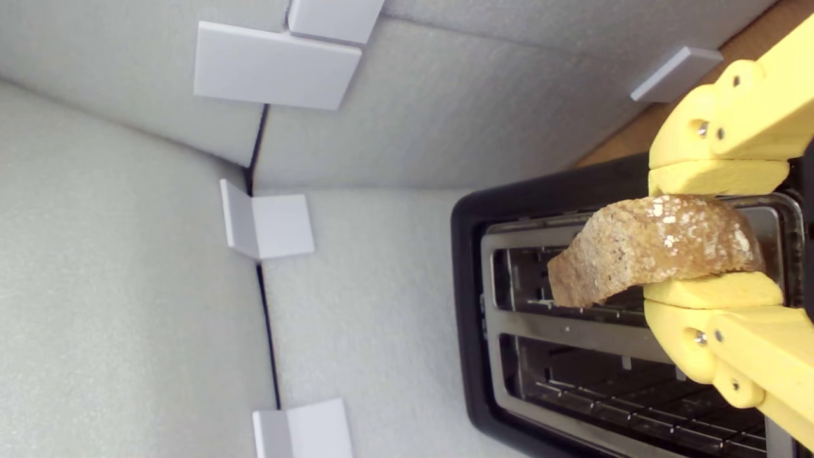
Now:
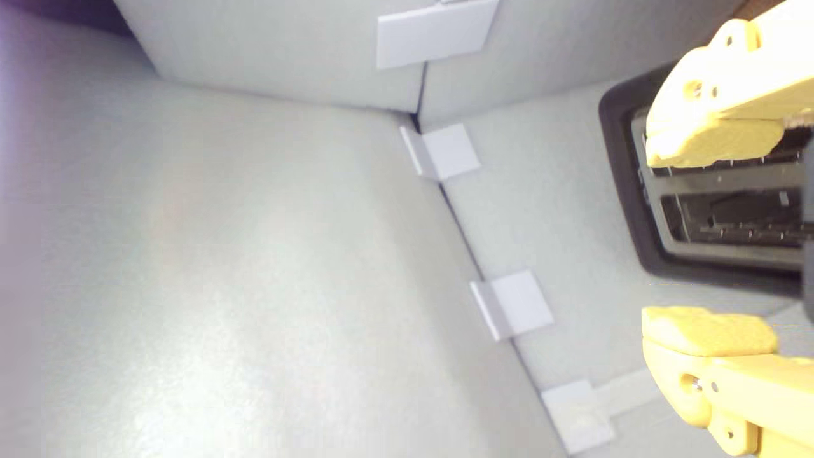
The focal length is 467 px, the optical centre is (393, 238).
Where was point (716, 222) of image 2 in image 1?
[553, 378]
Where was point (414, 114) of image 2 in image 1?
[247, 170]
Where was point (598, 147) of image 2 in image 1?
[445, 261]
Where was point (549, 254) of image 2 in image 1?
[370, 375]
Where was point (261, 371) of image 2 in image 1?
out of view
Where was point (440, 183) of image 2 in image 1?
[258, 263]
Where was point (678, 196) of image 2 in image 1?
[517, 337]
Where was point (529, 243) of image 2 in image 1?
[349, 358]
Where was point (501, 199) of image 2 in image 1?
[329, 295]
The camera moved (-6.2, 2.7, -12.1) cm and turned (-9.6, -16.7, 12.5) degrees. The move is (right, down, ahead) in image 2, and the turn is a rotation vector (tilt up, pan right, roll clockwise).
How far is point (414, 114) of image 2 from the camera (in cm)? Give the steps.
In image 1: (247, 170)
Lens distortion: small
With the camera's turn undone = (247, 170) rotated by (9.6, 16.7, -12.5) degrees = (365, 112)
Parallax in x = 365 - 414 = -49 px
Pixels from centre = 365 - 393 = -28 px
Depth = (focal length · move right - pixels from centre · move ahead) / parallax = (467 · (-6.2) - (-28) · (-12.1)) / (-49) = (-2895.4 - 338.8) / (-49) = -3234.2 / (-49) = 66.0 cm
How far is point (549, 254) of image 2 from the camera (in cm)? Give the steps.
In image 1: (370, 375)
Lens distortion: small
With the camera's turn undone = (370, 375) rotated by (9.6, 16.7, -12.5) degrees = (528, 283)
Parallax in y = 283 - 254 = 29 px
Pixels from centre = 283 - 238 = 45 px
Depth = (focal length · move down - pixels from centre · move ahead) / parallax = (467 · 2.7 - 45 · (-12.1)) / 29 = (1260.9 - (-544.5)) / 29 = 1805.4 / 29 = 62.3 cm
